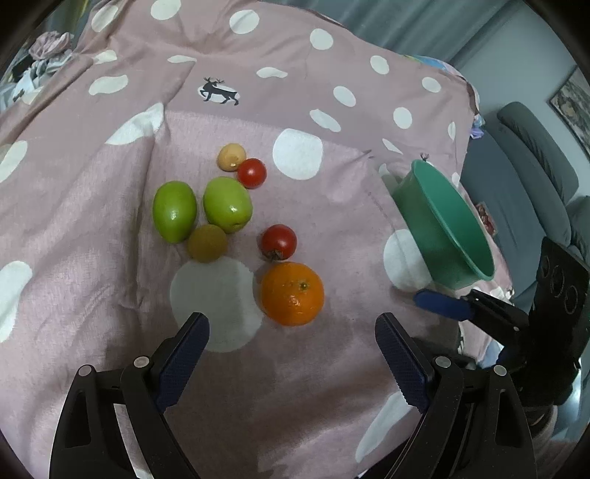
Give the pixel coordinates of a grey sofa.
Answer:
(535, 177)

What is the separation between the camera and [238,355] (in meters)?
0.134

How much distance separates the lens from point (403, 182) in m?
0.273

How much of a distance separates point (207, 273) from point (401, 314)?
0.184 meters

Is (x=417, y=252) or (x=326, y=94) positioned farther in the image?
(x=326, y=94)

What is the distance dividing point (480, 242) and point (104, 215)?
1.587 ft

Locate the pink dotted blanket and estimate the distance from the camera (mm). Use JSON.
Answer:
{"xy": [332, 350], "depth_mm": 164}

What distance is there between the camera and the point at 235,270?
16.5 cm

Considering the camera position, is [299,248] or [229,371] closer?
[229,371]

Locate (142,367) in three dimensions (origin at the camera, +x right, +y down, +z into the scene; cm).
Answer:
(-5.4, 4.2, 6.1)

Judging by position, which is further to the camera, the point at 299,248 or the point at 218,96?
the point at 218,96

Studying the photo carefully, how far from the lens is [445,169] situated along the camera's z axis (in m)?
0.587

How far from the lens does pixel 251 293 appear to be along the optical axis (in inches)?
6.35

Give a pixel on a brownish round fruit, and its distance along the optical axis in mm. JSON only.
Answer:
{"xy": [207, 243], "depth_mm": 144}

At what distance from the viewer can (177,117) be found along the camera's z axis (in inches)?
7.02

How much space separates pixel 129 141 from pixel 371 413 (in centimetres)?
27.2

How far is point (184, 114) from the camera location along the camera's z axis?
182mm

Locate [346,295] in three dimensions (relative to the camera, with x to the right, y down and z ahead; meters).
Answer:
(0.048, 0.039, 0.197)

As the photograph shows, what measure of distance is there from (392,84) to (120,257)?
29.38 inches

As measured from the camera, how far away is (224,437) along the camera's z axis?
0.312ft
